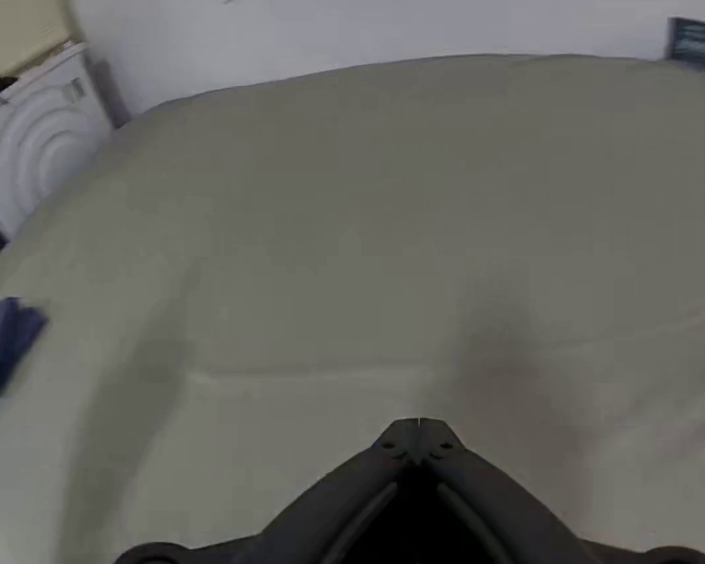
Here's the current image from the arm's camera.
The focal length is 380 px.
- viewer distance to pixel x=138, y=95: 1177 millimeters
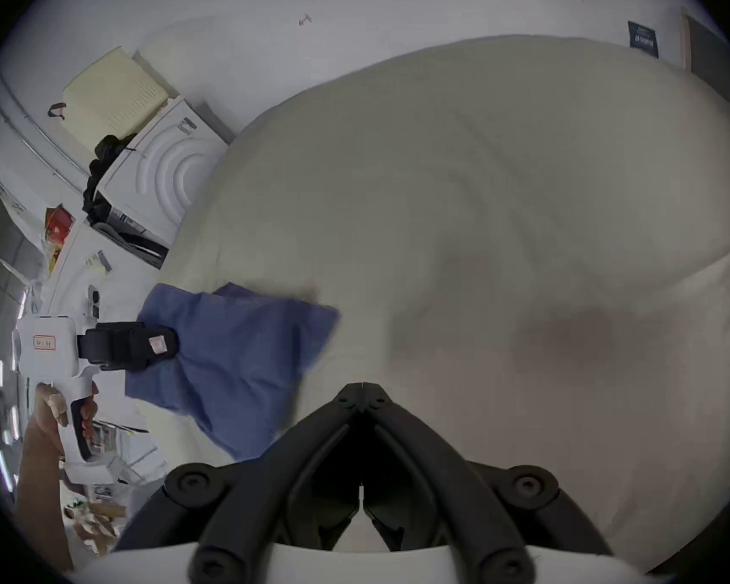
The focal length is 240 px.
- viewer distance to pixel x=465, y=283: 172 millimeters
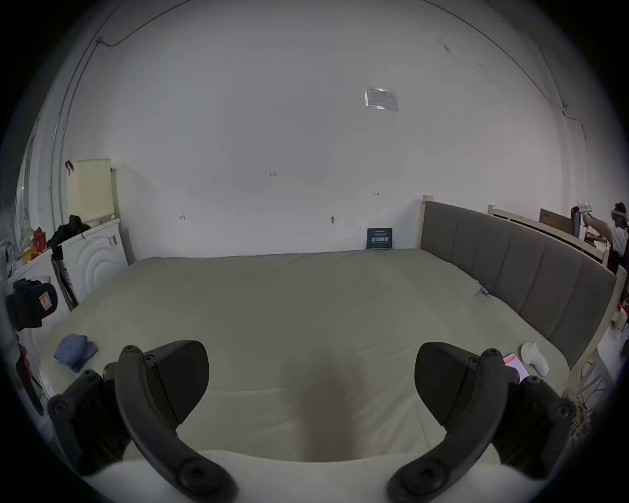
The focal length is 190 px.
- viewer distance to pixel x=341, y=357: 397 millimeters
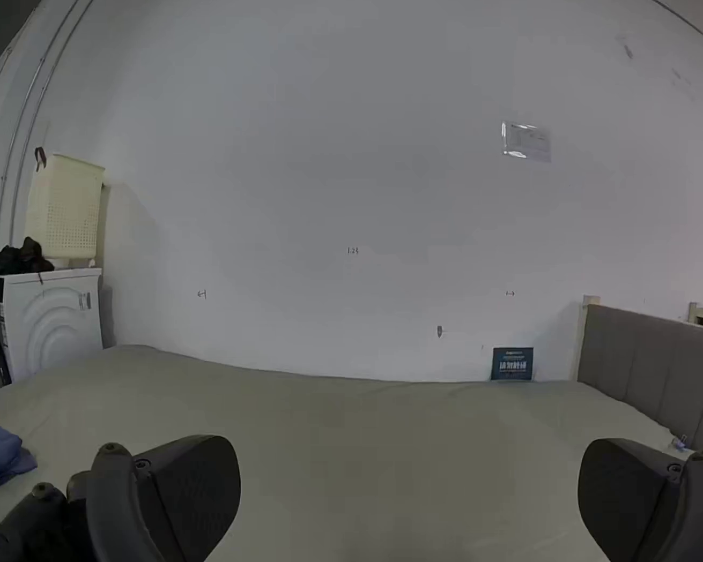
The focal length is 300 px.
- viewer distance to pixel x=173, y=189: 1220 millimeters
